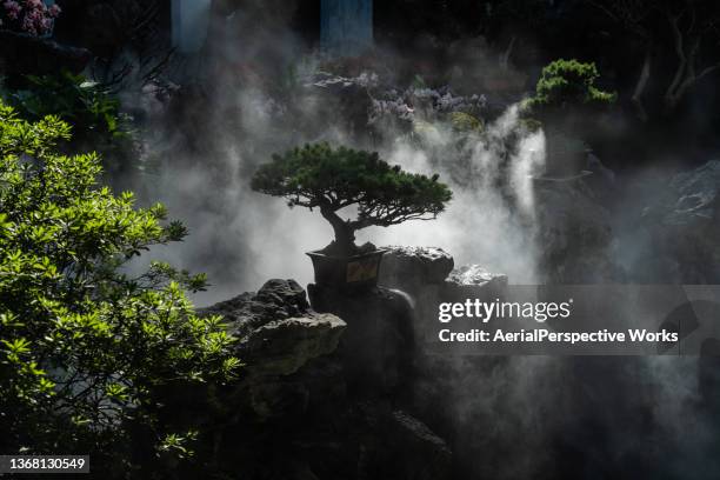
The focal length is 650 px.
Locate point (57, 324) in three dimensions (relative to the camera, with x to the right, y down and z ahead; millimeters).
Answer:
(-1395, 387, 3004)

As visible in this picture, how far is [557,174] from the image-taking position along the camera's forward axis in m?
13.5

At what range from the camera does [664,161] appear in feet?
61.4

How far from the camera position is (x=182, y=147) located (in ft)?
36.9

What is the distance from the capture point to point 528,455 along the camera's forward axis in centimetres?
952

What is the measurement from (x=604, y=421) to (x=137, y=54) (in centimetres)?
1283

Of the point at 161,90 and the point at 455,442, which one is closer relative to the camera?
the point at 455,442

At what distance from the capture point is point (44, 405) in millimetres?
3170

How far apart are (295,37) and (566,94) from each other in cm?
985

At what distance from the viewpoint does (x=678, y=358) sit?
12.5 m

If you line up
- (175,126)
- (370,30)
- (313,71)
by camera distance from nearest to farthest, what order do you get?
(175,126) → (313,71) → (370,30)

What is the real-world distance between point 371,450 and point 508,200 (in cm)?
774

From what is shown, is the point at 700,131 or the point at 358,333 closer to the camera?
the point at 358,333

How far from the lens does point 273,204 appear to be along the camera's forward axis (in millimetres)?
11383

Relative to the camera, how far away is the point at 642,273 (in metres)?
14.1

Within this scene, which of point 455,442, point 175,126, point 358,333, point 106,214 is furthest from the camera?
point 175,126

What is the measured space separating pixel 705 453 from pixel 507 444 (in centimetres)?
542

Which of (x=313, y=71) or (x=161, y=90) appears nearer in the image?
(x=161, y=90)

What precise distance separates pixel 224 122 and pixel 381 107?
3221 mm

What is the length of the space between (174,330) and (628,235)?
44.1 feet

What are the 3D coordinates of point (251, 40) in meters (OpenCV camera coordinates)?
(-3.08, -5.64, 18.45)

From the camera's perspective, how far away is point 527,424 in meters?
9.65

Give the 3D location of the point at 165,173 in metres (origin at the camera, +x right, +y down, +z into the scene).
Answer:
(-3.18, -1.08, 10.64)
